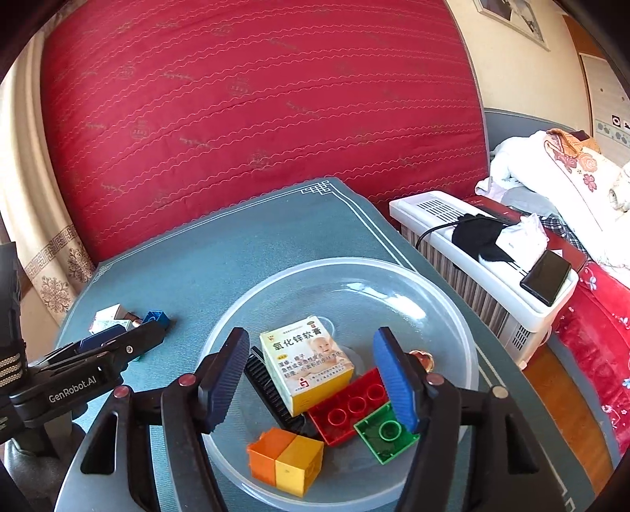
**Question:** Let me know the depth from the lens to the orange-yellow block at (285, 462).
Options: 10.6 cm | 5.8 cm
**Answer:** 10.6 cm

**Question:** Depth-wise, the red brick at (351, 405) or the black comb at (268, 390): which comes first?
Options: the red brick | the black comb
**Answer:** the red brick

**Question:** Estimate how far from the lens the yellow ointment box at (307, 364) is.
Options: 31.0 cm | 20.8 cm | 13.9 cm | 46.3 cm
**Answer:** 13.9 cm

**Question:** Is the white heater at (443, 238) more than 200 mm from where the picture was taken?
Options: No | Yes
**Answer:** Yes

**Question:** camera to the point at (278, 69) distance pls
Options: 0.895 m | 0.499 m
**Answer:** 0.499 m

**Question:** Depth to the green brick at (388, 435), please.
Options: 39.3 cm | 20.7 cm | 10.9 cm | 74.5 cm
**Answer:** 10.9 cm

